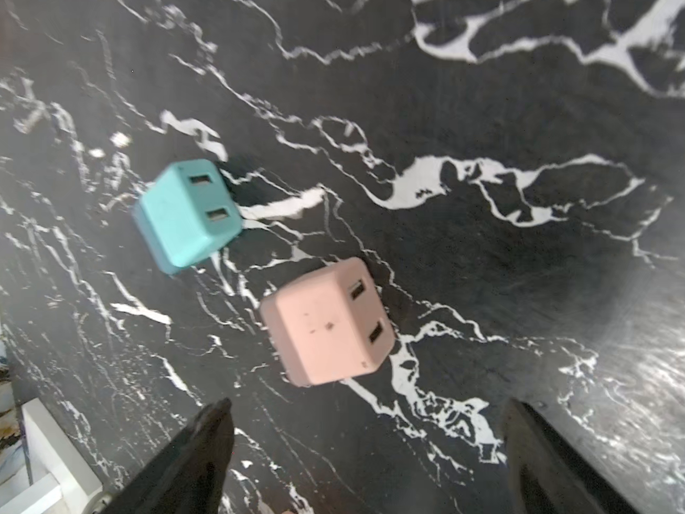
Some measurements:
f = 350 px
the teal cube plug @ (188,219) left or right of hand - Left.
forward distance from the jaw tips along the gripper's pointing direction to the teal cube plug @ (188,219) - 8.8 cm.
